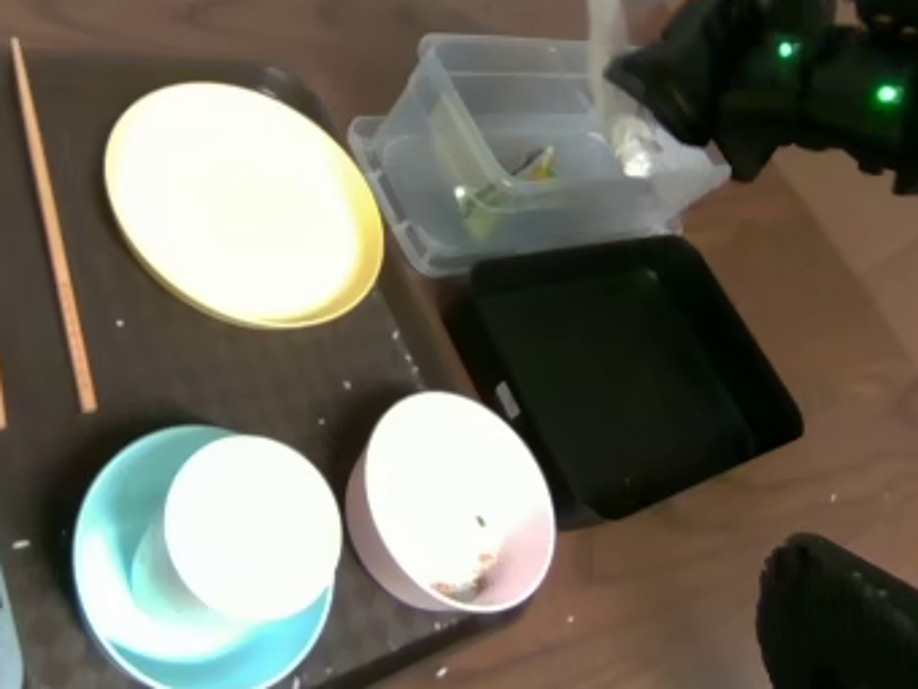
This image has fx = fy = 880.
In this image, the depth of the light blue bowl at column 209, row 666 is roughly three hundred ninety-one millimetres.
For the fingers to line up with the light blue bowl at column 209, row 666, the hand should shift sixty-two millimetres to the left.
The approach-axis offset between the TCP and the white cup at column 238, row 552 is one hundred ninety-two millimetres.
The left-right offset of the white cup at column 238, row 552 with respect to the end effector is forty-three millimetres to the left.
